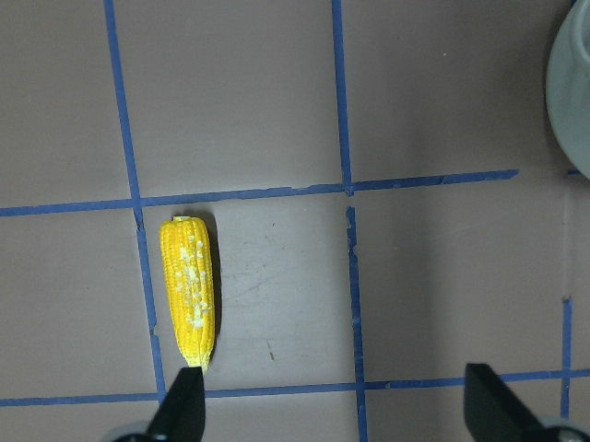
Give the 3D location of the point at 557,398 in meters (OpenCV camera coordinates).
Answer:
(0.308, 0.208, 0.504)

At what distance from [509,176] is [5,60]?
0.56 metres

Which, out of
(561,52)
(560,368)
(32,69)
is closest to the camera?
(561,52)

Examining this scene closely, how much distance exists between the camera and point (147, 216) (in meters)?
0.49

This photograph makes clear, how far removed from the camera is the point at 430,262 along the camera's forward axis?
483 mm

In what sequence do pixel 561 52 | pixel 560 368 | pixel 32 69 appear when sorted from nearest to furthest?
1. pixel 561 52
2. pixel 32 69
3. pixel 560 368

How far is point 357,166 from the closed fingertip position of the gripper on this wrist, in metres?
0.34

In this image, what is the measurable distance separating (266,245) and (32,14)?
0.35m

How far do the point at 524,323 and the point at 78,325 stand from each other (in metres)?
0.52

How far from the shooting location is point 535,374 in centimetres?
50.0

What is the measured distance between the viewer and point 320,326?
0.50 m

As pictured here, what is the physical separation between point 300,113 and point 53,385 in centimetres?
44.4

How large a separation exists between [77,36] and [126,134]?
4.48 inches

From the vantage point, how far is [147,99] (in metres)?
0.46

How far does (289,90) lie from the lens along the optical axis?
1.501 ft

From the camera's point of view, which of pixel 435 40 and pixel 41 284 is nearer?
pixel 435 40

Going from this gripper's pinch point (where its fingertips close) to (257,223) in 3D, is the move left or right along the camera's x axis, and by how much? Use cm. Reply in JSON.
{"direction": "left", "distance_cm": 5.7}

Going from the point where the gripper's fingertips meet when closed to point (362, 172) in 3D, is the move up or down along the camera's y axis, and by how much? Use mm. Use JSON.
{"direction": "up", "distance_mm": 113}

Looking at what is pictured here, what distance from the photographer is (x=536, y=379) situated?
0.50 metres

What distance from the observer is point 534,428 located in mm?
109

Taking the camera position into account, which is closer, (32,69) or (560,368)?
(32,69)

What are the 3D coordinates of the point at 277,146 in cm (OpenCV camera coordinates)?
(-2.2, -8.3, 46.8)

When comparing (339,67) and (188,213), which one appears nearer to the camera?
(339,67)

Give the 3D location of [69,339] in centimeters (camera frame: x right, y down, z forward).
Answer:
(-27.5, 14.1, 51.4)

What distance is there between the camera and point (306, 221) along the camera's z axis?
0.48m

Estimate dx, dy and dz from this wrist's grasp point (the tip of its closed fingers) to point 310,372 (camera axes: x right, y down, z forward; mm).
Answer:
(3, 122, 350)

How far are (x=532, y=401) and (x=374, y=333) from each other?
206mm
